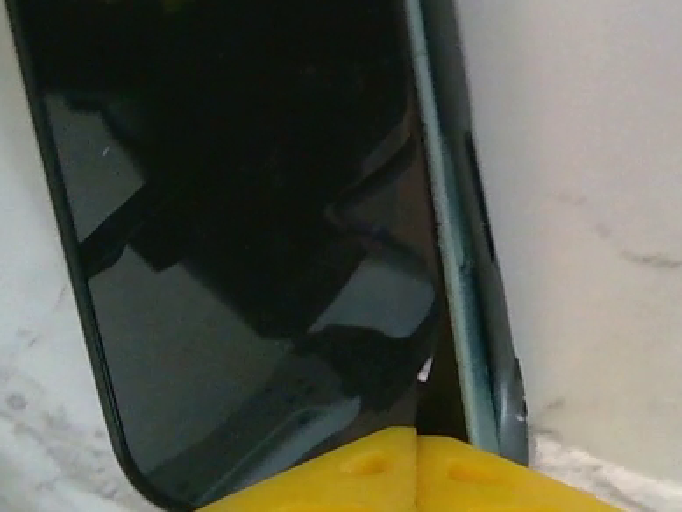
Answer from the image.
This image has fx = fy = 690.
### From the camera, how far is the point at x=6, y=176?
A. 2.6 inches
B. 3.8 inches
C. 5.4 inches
C. 5.4 inches

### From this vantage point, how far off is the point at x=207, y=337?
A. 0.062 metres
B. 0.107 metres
B. 0.107 metres

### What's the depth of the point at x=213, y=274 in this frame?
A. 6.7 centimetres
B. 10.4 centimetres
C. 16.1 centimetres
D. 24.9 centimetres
B. 10.4 centimetres

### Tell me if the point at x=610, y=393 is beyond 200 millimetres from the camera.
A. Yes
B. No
B. No

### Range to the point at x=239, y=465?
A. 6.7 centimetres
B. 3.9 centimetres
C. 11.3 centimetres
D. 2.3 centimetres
C. 11.3 centimetres

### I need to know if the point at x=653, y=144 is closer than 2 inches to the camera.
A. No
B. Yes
A. No

